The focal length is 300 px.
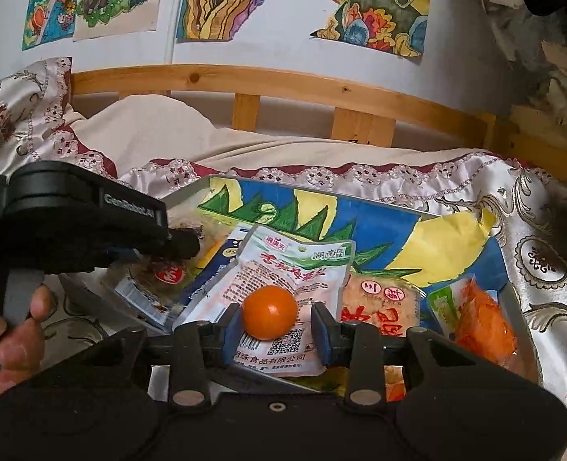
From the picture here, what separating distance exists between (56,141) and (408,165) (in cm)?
56.2

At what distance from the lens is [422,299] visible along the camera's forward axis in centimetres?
20.4

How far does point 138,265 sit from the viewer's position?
21.7cm

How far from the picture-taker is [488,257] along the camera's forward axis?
9.59 inches

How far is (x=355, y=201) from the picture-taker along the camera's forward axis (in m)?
0.34

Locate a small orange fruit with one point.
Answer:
(269, 311)

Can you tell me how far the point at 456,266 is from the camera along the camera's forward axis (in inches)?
10.56

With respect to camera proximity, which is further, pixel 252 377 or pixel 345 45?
pixel 345 45

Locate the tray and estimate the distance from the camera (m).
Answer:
(517,306), 0.172 m

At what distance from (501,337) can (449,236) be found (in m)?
0.18

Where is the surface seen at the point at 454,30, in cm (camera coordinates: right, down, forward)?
(37.1, -43.6, 46.7)

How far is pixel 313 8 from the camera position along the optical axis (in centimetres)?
49.2

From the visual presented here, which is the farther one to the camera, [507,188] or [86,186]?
[507,188]

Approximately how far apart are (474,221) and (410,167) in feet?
0.57

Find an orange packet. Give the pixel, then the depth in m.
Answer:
(480,323), 0.133 m

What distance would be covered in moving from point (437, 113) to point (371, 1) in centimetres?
27.2

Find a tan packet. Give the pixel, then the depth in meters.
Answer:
(379, 303), 0.198 meters

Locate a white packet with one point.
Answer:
(286, 278)

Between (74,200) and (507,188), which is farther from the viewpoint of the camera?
(507,188)

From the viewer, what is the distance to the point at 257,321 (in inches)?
5.82

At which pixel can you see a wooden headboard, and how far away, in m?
(355, 93), 0.506 m

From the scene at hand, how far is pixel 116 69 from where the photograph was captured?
50.8 cm

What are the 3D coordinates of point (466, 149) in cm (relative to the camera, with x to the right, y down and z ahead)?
(31.9, -14.3, 44.3)
